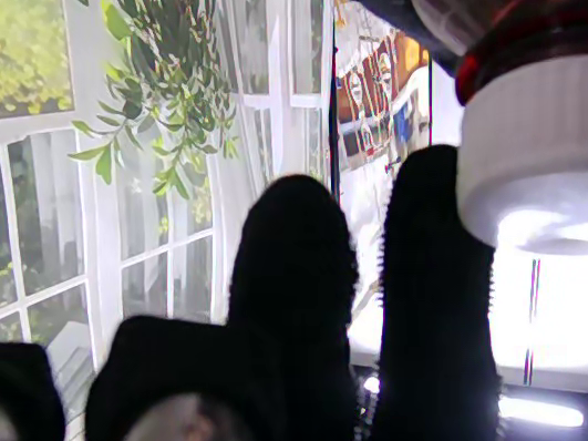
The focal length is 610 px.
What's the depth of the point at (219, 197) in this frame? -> 98.9 centimetres
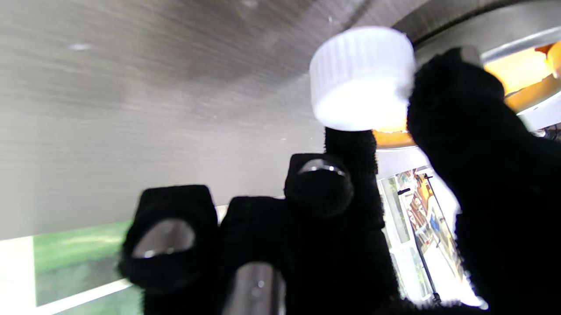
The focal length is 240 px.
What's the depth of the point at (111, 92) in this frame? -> 7.8 centimetres
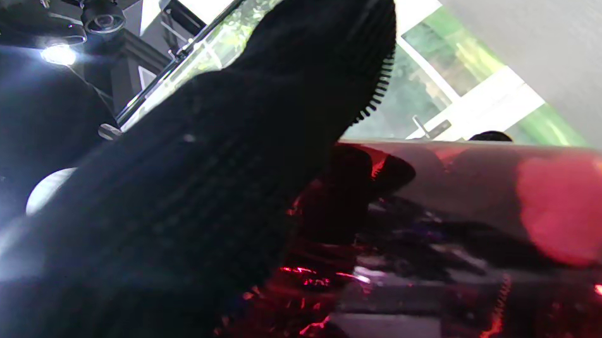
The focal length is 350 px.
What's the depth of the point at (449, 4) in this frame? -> 56.5 centimetres
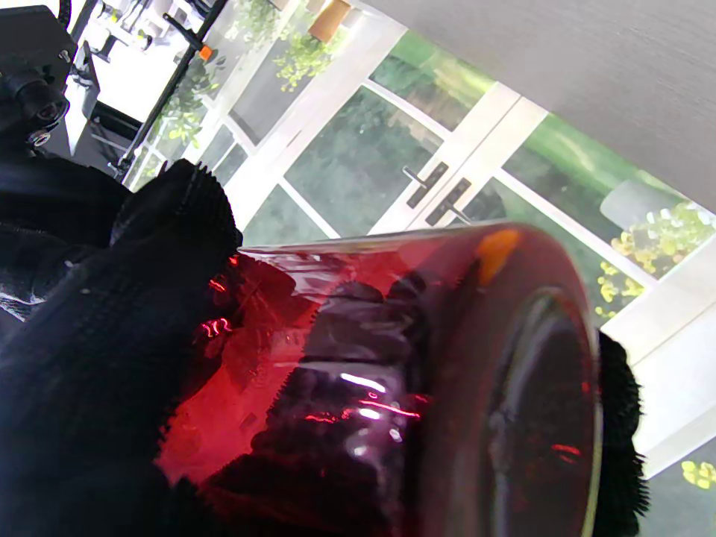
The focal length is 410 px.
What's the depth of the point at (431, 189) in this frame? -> 58.1 centimetres
